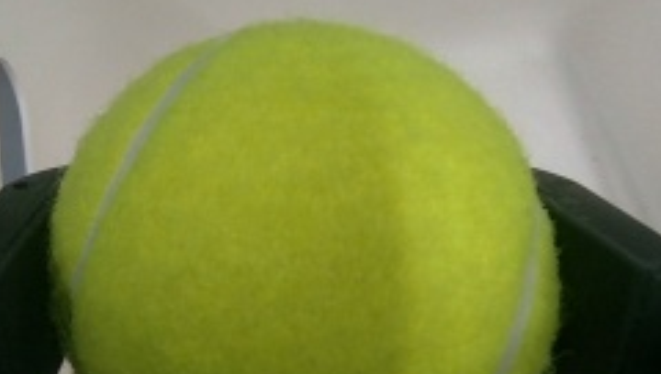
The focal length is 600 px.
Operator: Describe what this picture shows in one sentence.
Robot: A close-up of a fuzzy yellow-green tennis ball between two dark gripper fingers, with a pale, whitish background behind it.
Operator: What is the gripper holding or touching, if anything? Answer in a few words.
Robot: A yellow-green tennis ball
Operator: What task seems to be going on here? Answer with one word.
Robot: Grasping
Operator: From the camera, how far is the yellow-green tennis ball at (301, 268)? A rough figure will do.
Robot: 64 mm.
